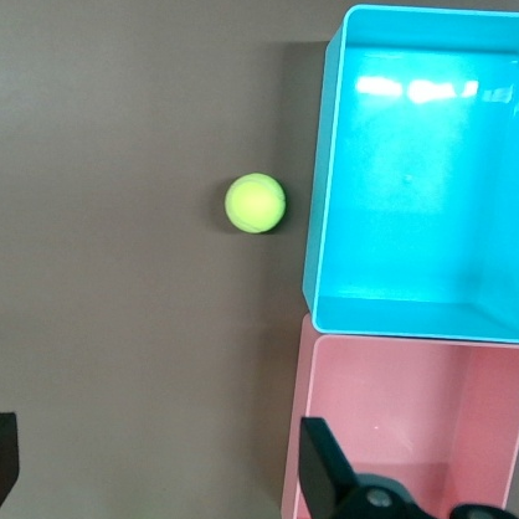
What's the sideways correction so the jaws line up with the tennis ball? Probably 3.2in right.
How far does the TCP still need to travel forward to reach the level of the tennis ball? 14.7in ahead.
